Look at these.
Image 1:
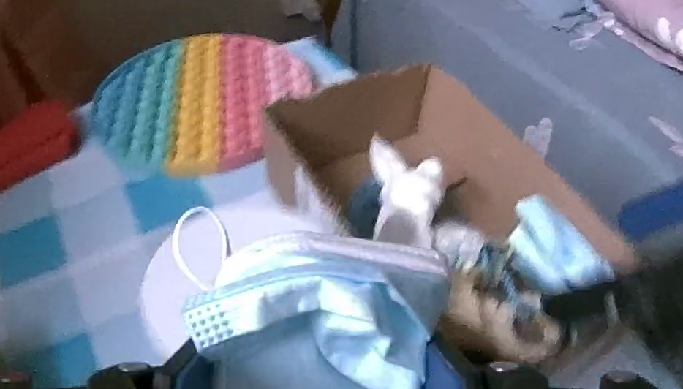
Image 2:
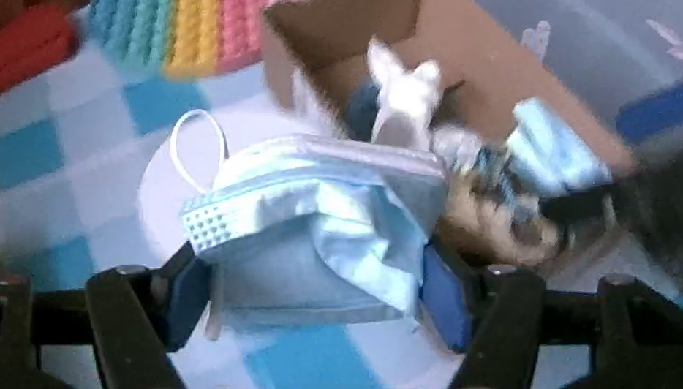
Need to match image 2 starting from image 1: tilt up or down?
down

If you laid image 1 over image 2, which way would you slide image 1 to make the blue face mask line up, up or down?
up

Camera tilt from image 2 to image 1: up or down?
up

